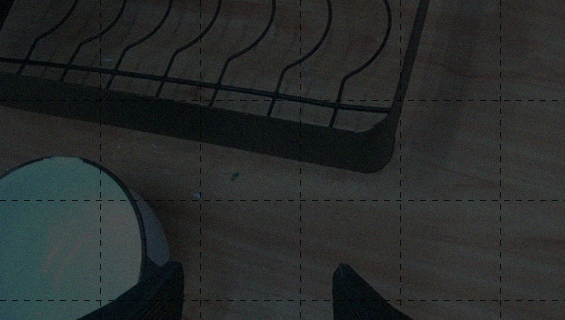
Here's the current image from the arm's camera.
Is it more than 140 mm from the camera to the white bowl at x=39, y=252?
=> yes
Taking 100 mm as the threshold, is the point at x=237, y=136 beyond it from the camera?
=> yes
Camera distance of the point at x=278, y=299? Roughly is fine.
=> 279 mm
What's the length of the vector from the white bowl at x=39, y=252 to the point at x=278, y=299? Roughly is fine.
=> 136 mm
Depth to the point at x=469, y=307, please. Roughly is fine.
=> 257 mm
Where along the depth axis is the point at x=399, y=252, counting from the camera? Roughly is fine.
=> 275 mm
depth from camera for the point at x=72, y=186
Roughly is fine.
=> 277 mm
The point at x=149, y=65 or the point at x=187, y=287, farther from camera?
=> the point at x=149, y=65
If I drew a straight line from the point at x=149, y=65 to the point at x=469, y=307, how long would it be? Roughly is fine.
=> 242 mm
